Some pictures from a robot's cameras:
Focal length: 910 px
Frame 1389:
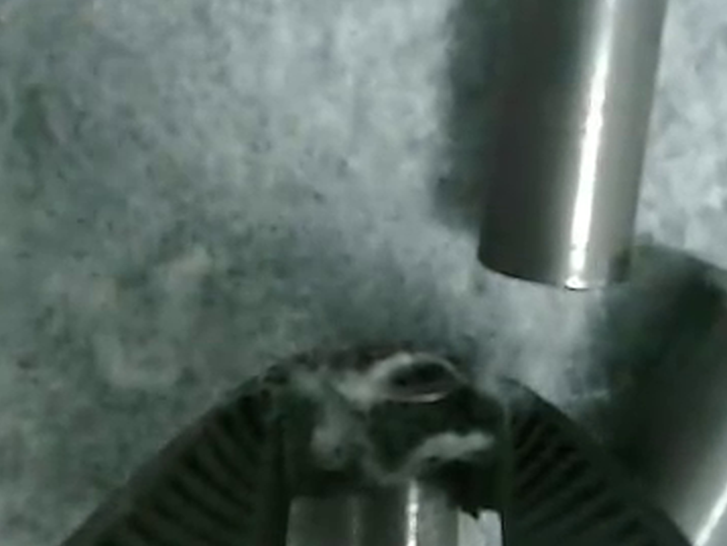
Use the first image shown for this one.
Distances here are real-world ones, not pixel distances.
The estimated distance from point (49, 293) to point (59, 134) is 2.3 cm.
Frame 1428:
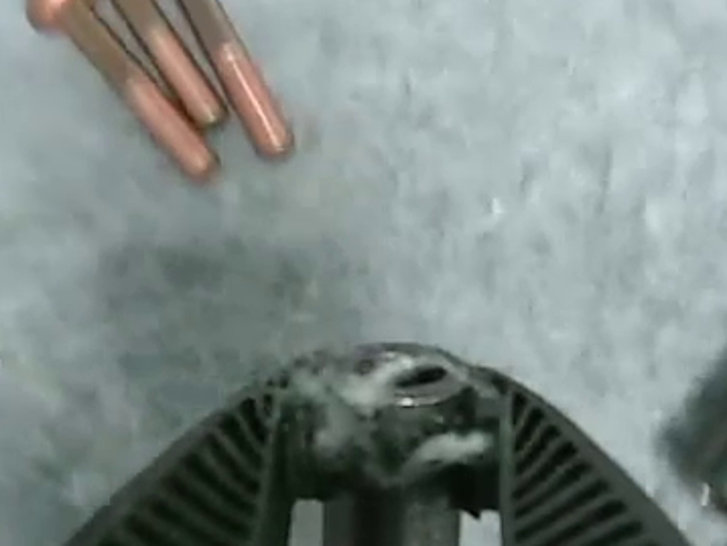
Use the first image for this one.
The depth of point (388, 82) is 12.0 cm.
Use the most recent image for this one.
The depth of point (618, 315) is 20.7 cm.
